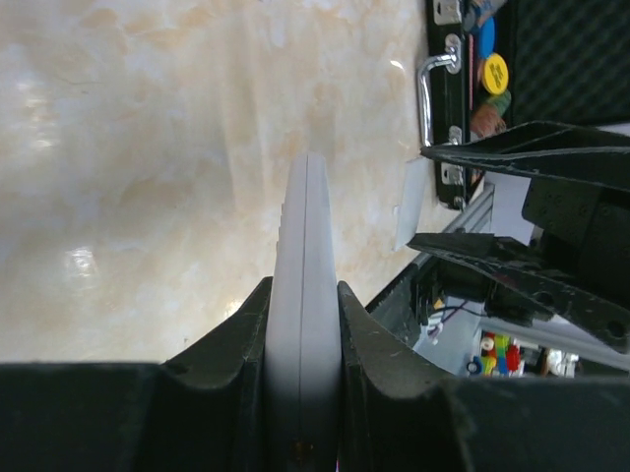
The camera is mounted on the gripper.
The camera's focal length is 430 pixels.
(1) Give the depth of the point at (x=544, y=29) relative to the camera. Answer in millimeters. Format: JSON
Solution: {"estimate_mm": 580}
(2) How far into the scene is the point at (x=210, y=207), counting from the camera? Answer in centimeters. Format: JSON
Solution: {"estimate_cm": 23.0}
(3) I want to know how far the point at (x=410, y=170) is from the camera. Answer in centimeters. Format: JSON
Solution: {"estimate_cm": 22.7}
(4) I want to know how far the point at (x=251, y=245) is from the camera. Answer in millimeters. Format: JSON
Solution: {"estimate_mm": 264}
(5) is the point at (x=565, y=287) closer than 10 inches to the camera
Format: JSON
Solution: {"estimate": true}
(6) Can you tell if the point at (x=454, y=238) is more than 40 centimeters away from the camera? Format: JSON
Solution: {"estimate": false}
